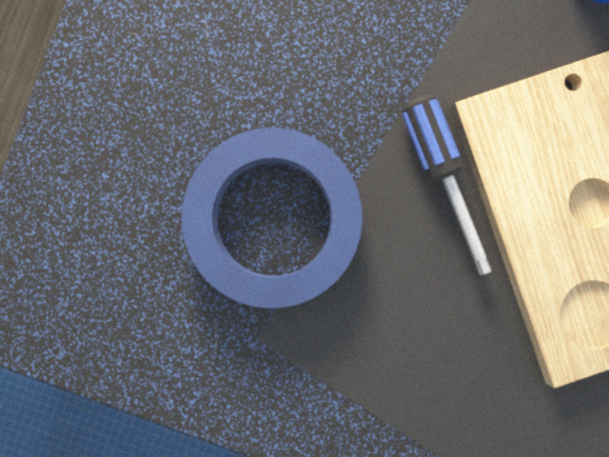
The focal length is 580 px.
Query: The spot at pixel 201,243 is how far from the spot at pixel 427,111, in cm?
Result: 16.6
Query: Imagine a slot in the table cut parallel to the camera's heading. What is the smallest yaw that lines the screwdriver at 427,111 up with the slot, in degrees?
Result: 21
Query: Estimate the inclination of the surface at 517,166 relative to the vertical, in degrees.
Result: 90
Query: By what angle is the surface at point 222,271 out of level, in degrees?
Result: 0
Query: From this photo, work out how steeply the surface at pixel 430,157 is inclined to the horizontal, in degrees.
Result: 52
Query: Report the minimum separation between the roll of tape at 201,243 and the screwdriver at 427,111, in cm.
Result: 4.6
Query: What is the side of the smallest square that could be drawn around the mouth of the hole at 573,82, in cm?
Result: 1.2
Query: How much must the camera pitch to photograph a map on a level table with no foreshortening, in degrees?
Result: 2
